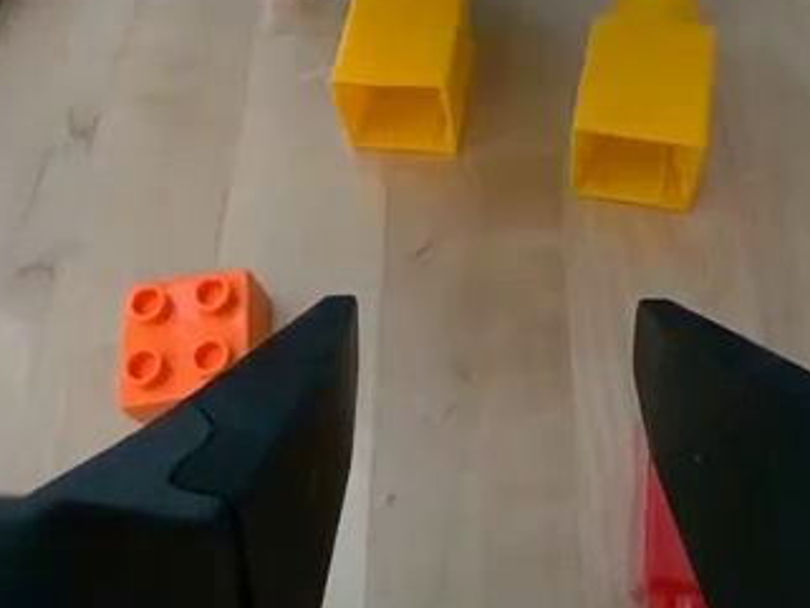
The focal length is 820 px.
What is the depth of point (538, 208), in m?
0.221
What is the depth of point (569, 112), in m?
0.236
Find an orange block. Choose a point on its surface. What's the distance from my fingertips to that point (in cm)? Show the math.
Where the fingertips would meet: at (498, 347), depth: about 11.0 cm
Orange block: at (200, 314), depth: about 19.6 cm
Forward = object depth - fingertip depth = 19.6 - 11.0 = 8.6 cm
Right of the fingertips: about -6.3 cm
Down from the fingertips: about 0.7 cm
Total distance = sqrt(forward^2 + right^2 + down^2) = sqrt(8.6^2 + (-6.3)^2 + 0.7^2) = 10.7 cm
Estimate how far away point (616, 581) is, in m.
0.173
